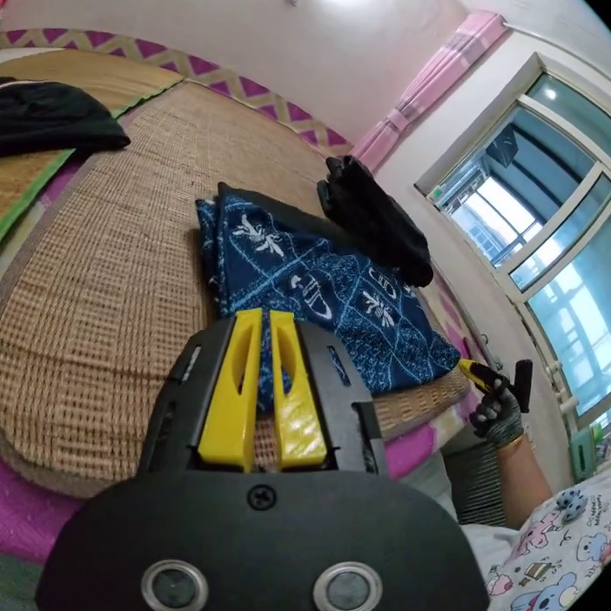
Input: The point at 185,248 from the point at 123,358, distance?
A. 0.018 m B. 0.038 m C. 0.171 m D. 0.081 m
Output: C.
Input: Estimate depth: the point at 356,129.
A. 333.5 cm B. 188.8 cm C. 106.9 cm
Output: B.
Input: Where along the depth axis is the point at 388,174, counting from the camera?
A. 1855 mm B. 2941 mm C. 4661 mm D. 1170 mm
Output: A.
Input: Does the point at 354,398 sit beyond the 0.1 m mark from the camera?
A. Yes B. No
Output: B.
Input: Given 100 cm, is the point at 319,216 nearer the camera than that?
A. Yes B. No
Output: A.
